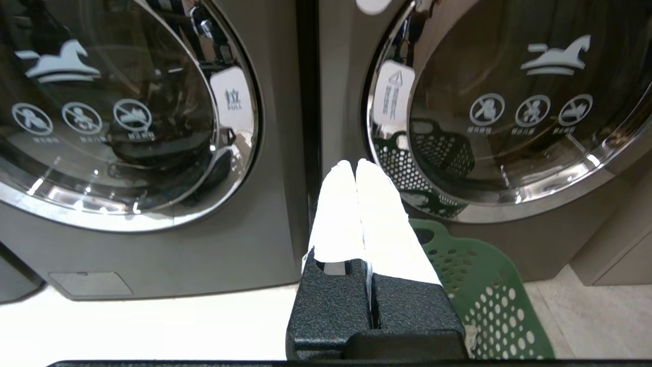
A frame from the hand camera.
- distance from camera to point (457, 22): 43.8 centimetres.
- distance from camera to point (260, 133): 57.6 centimetres.
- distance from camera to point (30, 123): 52.2 centimetres.
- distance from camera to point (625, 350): 82.6 centimetres.
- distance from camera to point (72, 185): 60.2 centimetres.
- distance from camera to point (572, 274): 97.9 centimetres.
